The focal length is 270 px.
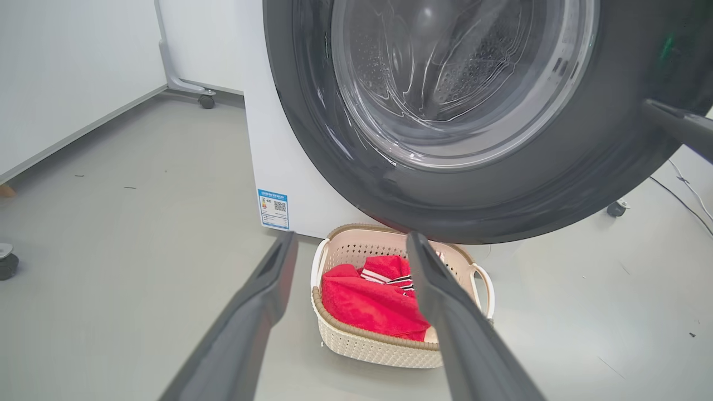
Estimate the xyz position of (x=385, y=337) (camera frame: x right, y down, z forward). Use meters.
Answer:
(0.041, 0.186, 0.405)

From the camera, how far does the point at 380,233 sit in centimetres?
54.1

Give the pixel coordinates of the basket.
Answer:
[379, 348]

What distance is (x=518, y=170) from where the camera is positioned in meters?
0.39

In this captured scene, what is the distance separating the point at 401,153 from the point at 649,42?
0.32 metres

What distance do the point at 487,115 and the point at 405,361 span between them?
0.42m

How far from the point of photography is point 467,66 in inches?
16.01

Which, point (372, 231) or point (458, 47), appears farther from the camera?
point (372, 231)

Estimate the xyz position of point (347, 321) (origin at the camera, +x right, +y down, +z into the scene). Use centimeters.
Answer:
(-1.8, 18.1, 45.4)

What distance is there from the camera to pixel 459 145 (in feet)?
1.47

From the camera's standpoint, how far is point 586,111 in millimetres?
347

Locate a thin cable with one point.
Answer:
[697,195]

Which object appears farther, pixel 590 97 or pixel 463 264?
pixel 463 264

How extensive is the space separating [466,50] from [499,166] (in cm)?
17.9

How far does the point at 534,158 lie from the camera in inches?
14.92

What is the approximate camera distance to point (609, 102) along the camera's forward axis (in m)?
0.33

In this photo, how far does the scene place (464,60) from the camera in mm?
403

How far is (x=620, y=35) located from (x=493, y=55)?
0.14 m
